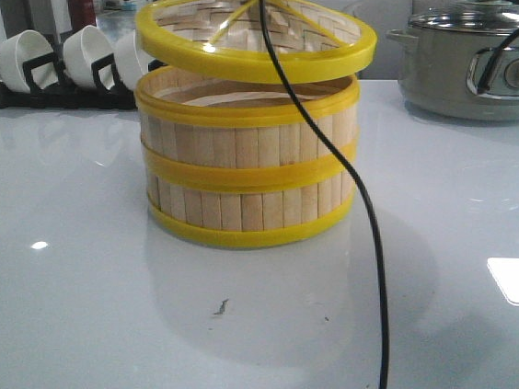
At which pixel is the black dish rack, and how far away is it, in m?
(45, 87), 0.845 m
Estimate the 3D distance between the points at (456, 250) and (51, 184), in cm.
44.3
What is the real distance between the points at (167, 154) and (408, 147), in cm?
35.7
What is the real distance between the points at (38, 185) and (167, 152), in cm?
23.0
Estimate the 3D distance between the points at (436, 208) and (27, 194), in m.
0.446
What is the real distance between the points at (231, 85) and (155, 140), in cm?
18.0
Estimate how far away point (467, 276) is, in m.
0.368
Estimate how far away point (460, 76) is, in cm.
65.6
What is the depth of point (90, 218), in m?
0.456
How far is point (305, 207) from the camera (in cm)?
40.1
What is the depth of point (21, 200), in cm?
48.7
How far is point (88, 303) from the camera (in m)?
0.342
